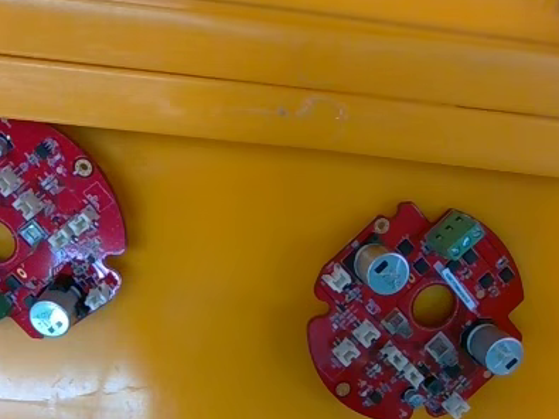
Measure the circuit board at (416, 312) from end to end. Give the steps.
Physical span ≈ 8.9 cm
Edge pixels: (344, 402), (485, 227)
Apparent span = sqrt((485 - 344)^2 + (402 - 227)^2) = 225 px
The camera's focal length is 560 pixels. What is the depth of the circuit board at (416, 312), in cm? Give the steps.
Distance = focal length * physical span / apparent span = 560 * 8.9 / 225 = 22.2 cm
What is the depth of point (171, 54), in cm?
13.5
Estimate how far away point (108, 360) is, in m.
0.24
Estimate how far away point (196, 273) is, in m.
0.22
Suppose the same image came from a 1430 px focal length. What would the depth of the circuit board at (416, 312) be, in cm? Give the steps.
Distance = focal length * physical span / apparent span = 1430 * 8.9 / 225 = 56.6 cm
